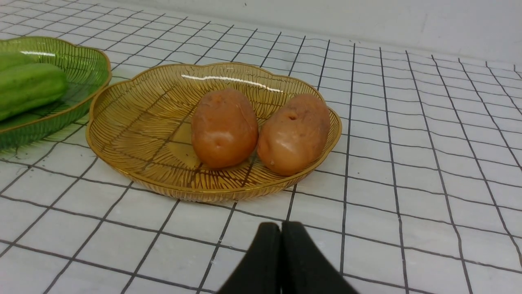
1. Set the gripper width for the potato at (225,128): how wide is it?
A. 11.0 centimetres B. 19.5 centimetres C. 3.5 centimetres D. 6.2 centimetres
D
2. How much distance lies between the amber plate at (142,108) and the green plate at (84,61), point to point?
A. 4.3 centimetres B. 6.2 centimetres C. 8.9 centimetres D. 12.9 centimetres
D
